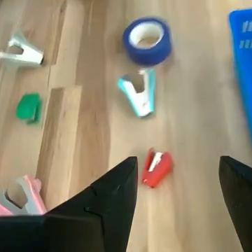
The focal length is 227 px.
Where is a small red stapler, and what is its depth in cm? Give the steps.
Location: (156, 168)
Opposite edges: (152, 188), (162, 152)
Apparent size = sqrt((162 - 152)^2 + (188 - 152)^2) = 37 px
Real size: about 3.8 cm
Distance from the camera = focal length * real size / apparent size = 227 * 3.8 / 37 = 23.3 cm
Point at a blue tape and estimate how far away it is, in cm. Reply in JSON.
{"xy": [147, 40], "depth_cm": 30.4}
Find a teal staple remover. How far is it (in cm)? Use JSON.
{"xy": [138, 94], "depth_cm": 26.9}
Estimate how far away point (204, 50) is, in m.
0.30
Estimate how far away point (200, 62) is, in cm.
29.7
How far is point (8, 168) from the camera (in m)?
0.27
